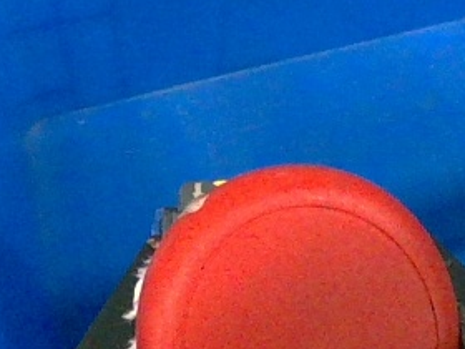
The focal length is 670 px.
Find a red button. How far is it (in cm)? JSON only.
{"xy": [299, 323], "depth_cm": 7.1}
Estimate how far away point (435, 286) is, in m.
0.076
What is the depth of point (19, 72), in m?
0.360
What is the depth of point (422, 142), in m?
0.417
